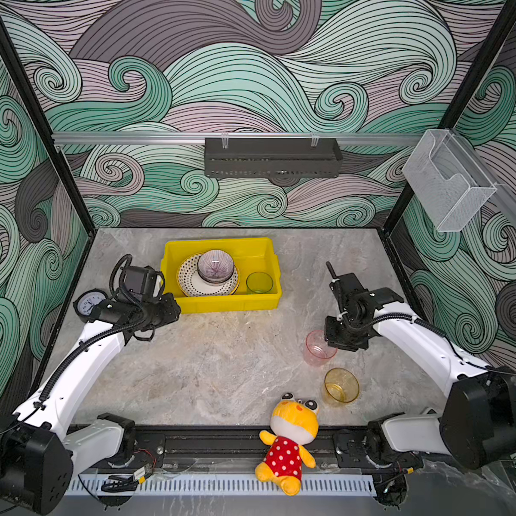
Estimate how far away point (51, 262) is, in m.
1.013
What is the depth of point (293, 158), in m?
0.967
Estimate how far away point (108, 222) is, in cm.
125.6
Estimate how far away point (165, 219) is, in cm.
122.6
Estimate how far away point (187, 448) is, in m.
0.767
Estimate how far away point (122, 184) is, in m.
1.120
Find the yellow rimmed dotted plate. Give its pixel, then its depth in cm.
(189, 282), 102.7 cm
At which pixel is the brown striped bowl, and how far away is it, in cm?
(214, 266), 102.5 cm
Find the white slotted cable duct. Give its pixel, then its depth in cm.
(346, 484), 71.0 cm
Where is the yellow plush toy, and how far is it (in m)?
(294, 424), 0.718 m
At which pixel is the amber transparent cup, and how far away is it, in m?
(341, 388), 0.835 m
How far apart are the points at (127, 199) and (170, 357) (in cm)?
60.1
